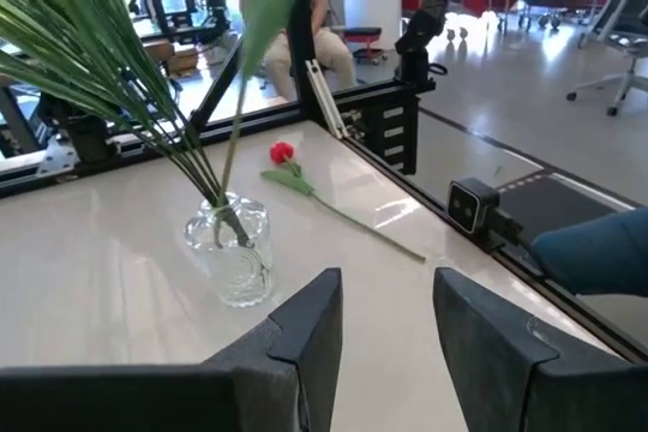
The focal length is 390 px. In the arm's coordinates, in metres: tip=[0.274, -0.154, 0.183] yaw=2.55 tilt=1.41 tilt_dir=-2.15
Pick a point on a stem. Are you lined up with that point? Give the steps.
Stem: pixel (367, 228)
Spot straight below the gripper: below the picture
Offset right in the picture ≈ -0.003 m
Offset up in the picture ≈ 0.295 m
Picture right, in the arm's axes = (cos(yaw), sin(yaw)) = (cos(2.55), sin(2.55)) = (-0.830, 0.558)
Picture up, in the arm's axes = (-sin(yaw), cos(yaw)) = (-0.558, -0.830)
Move = offset right × picture right + offset up × picture up = -0.003 × (-0.830, 0.558) + 0.295 × (-0.558, -0.830) = (-0.162, -0.247) m
Goal = tip + move = (0.274, -0.154) + (-0.162, -0.247) = (0.112, -0.401) m
Distance to move = √((-0.162)² + (-0.247)²) = 0.295 m
Lined up (within 0.02 m)? 0.295 ≥ 0.02, so no
